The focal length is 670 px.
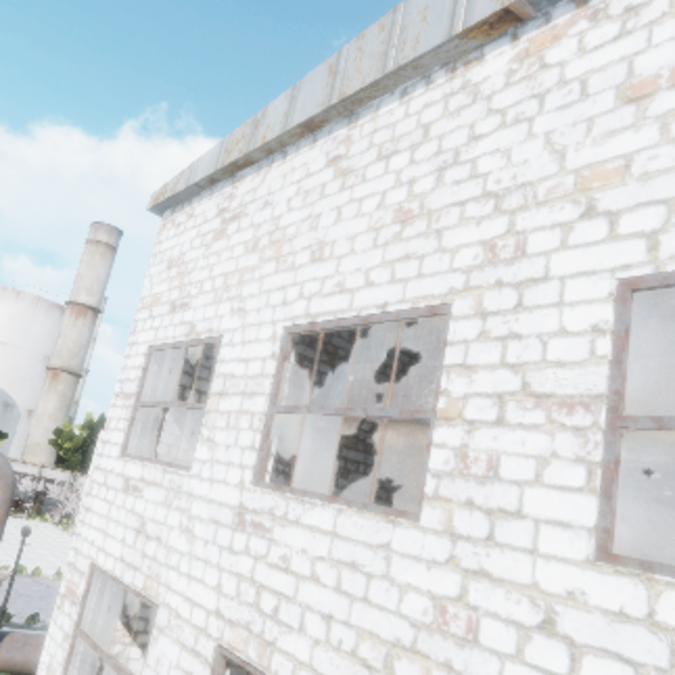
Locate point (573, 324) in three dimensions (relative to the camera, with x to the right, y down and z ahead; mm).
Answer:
(1850, -119, 5763)

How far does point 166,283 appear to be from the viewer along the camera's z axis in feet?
41.6

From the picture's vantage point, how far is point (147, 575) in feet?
32.1

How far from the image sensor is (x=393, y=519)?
6.56 m

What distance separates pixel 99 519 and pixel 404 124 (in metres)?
8.53

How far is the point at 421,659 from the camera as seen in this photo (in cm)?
588

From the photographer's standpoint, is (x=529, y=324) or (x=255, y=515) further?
(x=255, y=515)

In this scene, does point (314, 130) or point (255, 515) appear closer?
point (255, 515)

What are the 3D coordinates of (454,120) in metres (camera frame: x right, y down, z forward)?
(1.25, -2.44, 7.65)

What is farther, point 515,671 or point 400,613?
point 400,613

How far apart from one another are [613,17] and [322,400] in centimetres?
1106

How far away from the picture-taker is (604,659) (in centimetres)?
484

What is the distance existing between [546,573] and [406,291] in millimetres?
3158

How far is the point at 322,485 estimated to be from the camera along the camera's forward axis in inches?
628

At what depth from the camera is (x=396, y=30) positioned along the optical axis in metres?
8.56

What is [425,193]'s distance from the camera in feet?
25.1

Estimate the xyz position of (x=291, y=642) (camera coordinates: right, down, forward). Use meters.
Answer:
(-0.53, 3.15, 7.09)

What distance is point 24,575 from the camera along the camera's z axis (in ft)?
92.5

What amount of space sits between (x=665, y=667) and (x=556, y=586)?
2.68ft

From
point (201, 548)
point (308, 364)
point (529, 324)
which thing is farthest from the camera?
point (308, 364)

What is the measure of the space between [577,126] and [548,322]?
6.10 feet

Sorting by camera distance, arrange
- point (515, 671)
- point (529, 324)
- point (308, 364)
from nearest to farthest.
point (515, 671), point (529, 324), point (308, 364)

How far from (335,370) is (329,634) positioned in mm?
9934
